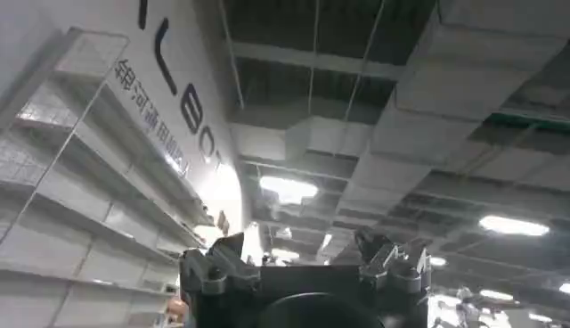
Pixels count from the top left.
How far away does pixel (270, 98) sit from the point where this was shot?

about 5156 mm

